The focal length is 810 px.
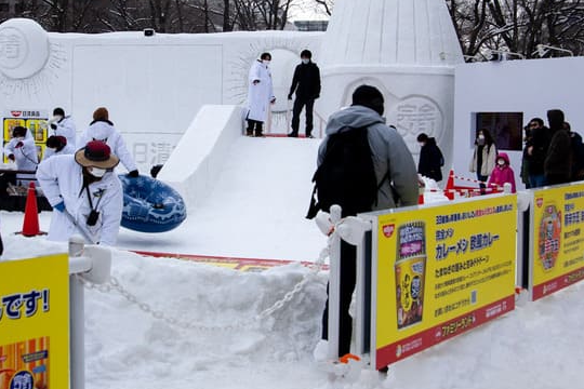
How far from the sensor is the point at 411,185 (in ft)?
15.8

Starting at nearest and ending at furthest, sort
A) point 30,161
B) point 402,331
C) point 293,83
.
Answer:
point 402,331, point 30,161, point 293,83

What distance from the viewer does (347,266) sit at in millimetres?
4579

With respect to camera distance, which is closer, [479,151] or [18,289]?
[18,289]

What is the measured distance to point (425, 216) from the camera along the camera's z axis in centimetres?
471

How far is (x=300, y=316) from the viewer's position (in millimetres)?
5472

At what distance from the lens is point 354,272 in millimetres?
4628

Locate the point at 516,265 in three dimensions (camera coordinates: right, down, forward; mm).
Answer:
(1655, 517, 6159)

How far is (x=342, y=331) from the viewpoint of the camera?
4.64 meters

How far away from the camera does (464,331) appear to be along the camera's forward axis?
5285mm

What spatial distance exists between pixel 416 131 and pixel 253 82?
3.56 m

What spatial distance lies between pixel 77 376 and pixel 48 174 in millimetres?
4679

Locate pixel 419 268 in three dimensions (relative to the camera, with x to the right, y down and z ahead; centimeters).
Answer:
(72, 42, 469)

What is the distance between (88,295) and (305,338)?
1.42m

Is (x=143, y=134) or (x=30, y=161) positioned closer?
(x=30, y=161)

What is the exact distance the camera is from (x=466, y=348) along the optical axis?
514cm

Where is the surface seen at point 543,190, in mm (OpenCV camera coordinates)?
(1957, -37, 6463)

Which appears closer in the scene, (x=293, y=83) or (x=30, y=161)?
(x=30, y=161)

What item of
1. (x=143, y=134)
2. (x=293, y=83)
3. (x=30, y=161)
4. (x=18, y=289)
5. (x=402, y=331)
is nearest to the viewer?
(x=18, y=289)

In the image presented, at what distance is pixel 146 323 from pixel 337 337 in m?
1.23

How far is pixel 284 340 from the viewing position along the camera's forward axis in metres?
5.27

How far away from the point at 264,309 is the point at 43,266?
9.64 feet

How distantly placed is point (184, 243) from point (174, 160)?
11.7ft
